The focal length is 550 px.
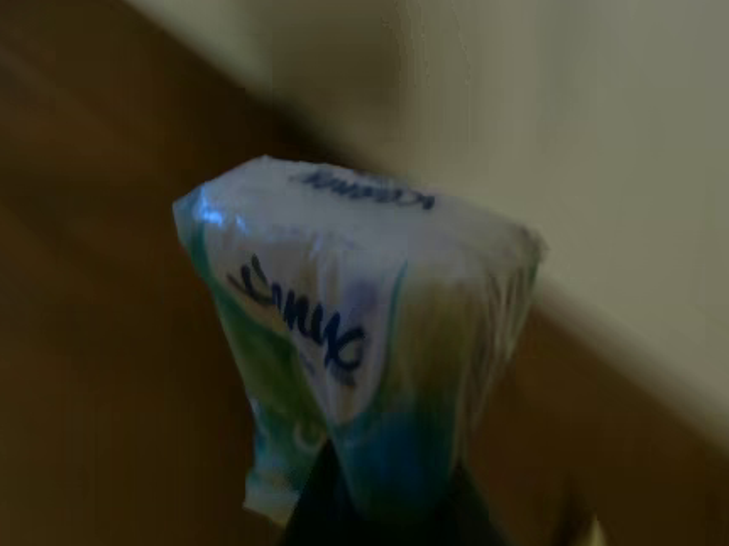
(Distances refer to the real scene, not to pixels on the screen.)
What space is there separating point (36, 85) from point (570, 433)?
40.3cm

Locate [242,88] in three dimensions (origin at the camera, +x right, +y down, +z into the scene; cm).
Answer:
(-6.3, -9.6, 28.7)

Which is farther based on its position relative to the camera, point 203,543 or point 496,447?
point 496,447

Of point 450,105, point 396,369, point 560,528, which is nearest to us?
point 396,369

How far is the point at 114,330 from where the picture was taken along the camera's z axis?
240 mm

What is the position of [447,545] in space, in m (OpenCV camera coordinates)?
(0.009, 0.031, 0.061)

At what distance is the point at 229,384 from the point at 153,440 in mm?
42

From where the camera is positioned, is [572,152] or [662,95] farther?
[572,152]

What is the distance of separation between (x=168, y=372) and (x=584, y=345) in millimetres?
324

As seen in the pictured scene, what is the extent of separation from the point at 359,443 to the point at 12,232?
0.208m

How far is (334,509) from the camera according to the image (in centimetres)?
6.7

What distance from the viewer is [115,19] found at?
0.833ft

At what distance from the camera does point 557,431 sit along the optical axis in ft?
1.332

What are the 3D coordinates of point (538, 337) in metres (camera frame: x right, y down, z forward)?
(0.129, 0.048, 0.404)

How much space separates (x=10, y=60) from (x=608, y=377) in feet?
1.472

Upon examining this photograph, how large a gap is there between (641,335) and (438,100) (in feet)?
0.946

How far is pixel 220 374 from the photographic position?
0.870ft

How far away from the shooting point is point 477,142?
29.9 centimetres

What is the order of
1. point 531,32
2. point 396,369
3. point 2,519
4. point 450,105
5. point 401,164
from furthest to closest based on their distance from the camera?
point 401,164 → point 450,105 → point 531,32 → point 2,519 → point 396,369

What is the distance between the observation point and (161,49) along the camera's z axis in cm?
26.5

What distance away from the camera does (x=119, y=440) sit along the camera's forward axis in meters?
0.237

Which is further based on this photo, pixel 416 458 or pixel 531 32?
pixel 531 32

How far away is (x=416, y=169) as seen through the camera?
1.070ft
